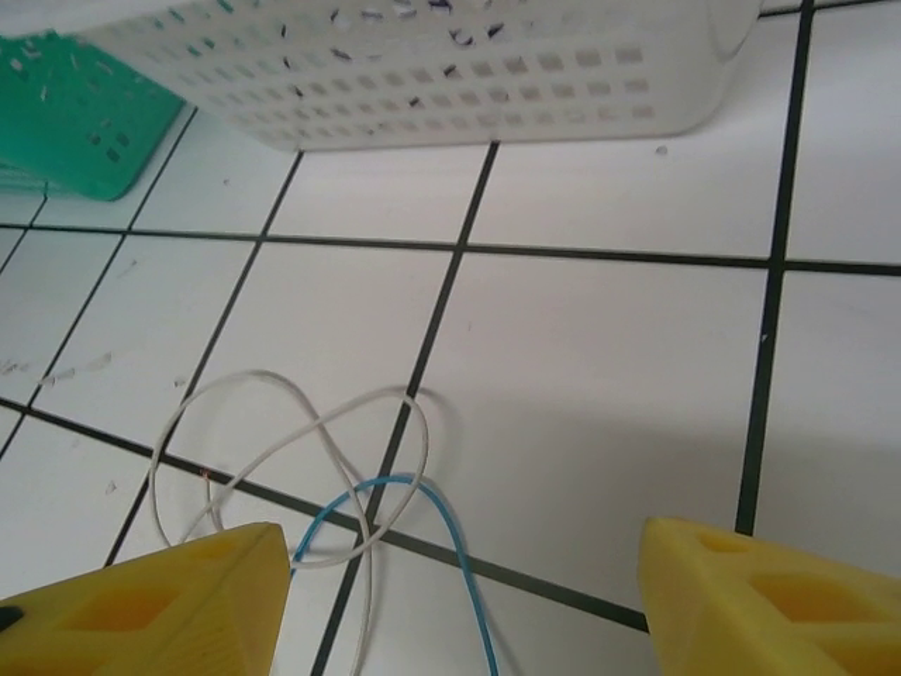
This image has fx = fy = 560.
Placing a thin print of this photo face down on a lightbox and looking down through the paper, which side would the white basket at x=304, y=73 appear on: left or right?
right
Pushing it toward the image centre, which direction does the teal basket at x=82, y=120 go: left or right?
right
